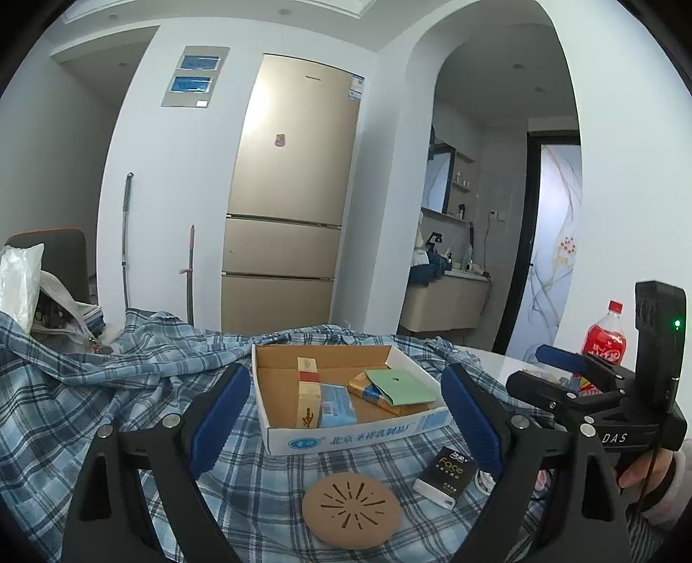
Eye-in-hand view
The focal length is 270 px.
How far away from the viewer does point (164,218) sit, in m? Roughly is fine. That's 1.27m.
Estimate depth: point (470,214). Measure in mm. Point (470,214) sits about 2147mm away.
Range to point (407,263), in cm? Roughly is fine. Estimated at 150cm.
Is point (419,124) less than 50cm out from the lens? No.
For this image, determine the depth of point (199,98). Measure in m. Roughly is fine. It's about 1.12m away.
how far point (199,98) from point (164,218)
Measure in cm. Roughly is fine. It's about 79cm.
